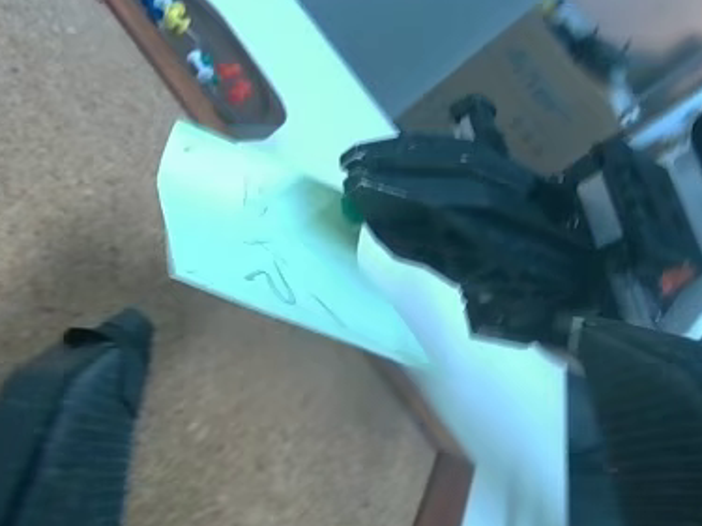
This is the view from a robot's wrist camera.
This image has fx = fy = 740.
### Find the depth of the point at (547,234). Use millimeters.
184 millimeters

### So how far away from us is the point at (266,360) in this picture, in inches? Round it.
8 inches

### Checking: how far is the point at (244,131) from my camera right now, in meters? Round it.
0.33 meters

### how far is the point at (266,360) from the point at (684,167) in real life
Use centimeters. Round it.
13 centimeters

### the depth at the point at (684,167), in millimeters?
201 millimeters

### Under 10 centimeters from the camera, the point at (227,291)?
nope

